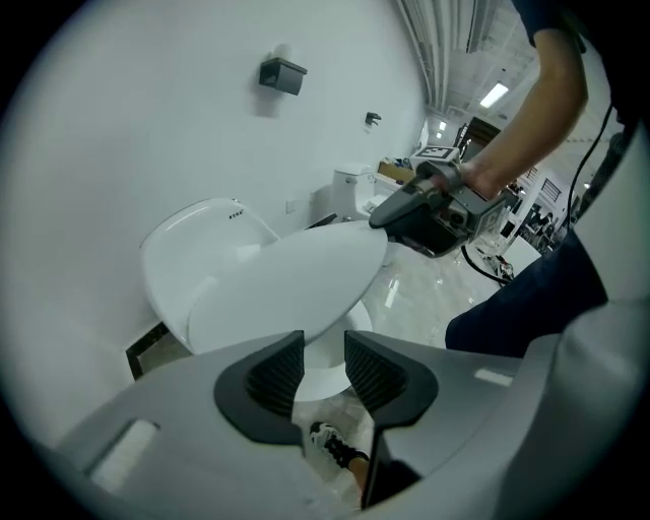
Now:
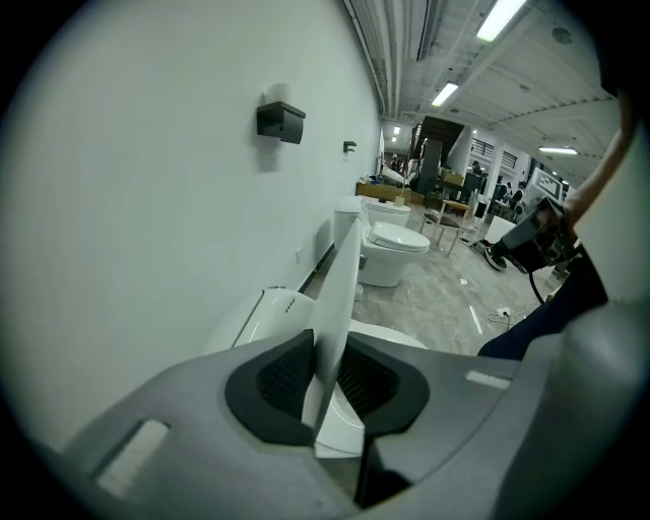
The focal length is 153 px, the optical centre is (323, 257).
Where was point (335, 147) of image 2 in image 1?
[356, 116]
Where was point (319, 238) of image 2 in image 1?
[318, 197]
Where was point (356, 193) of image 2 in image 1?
[378, 171]
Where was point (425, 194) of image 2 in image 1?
hidden
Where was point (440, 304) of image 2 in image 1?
[426, 298]
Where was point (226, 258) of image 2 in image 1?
[211, 179]
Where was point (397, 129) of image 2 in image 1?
[443, 125]
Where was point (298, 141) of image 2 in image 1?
[295, 93]
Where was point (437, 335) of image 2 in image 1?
[409, 325]
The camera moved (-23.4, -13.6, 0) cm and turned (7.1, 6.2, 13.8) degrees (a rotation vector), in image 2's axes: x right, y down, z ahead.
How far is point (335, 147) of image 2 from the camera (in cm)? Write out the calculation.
In image 1: (356, 116)
Lens distortion: too large to triangulate
Depth ~ 113.6 cm
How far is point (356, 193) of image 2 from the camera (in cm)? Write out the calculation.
In image 1: (378, 171)
Lens distortion: too large to triangulate
Depth ~ 225.1 cm
